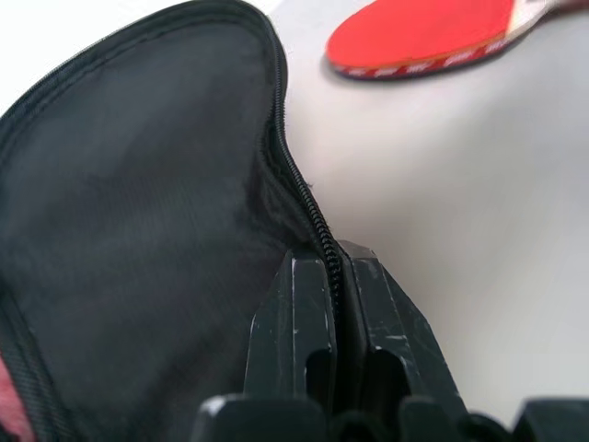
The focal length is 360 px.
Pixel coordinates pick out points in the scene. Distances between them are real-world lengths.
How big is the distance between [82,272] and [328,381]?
4.83 inches

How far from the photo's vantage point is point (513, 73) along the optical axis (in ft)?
0.73

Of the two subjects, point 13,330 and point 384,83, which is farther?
point 384,83

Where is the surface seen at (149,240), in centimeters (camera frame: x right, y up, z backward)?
(-5.3, -0.7, -13.3)

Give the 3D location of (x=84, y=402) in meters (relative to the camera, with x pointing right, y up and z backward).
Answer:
(-0.070, -0.060, -0.119)

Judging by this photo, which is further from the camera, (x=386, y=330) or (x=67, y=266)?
(x=67, y=266)

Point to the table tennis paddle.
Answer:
(422, 36)

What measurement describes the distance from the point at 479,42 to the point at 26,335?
0.982 feet

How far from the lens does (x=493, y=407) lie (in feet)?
0.40

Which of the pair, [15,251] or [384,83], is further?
[384,83]

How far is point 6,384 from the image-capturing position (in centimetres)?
12.6

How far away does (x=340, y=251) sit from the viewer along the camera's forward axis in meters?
0.08

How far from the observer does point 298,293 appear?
69mm

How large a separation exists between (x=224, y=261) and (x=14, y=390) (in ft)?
0.29

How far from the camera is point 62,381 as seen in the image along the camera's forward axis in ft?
0.42

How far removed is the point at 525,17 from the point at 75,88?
0.29 meters

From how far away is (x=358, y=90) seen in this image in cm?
28.2

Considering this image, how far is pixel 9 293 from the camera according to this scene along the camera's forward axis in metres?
0.15
